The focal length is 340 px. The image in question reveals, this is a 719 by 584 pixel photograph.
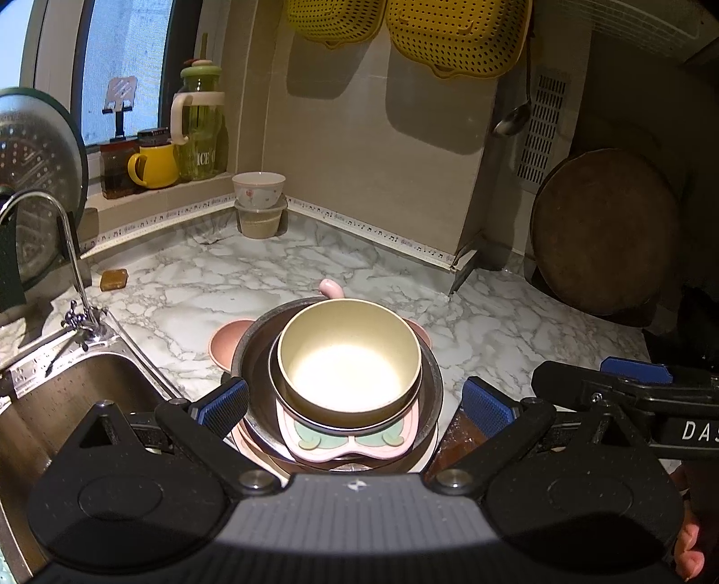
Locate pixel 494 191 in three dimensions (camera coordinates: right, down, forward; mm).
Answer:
(316, -249, 701)

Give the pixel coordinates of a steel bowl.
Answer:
(431, 360)

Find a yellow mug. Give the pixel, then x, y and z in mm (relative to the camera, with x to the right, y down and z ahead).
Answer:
(155, 164), at (-372, -250, 508)

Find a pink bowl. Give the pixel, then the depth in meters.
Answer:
[225,344], 0.335 meters

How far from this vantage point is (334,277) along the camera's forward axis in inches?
23.60

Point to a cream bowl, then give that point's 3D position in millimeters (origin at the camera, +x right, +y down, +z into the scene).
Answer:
[349, 360], at (-6, 52, 290)

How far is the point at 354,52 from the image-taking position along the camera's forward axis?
1.655ft

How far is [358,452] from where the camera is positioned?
0.219 metres

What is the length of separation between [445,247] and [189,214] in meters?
0.503

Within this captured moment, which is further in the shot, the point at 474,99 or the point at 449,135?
the point at 449,135

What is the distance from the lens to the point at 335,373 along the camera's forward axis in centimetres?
27.7

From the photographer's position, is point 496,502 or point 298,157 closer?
point 496,502

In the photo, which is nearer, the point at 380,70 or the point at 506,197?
the point at 380,70

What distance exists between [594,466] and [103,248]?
0.649 m

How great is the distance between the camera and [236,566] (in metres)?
0.036

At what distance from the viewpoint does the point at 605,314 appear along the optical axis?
2.074 feet

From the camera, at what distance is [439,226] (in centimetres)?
57.2

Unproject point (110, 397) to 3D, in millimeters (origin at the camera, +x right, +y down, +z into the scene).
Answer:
(-377, 151, 401)

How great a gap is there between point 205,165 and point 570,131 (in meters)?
0.780

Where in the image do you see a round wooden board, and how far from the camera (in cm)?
(602, 229), 55.7 cm

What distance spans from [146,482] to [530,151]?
803 millimetres

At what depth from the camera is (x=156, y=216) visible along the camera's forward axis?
0.551 meters

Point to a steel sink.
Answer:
[59, 404]
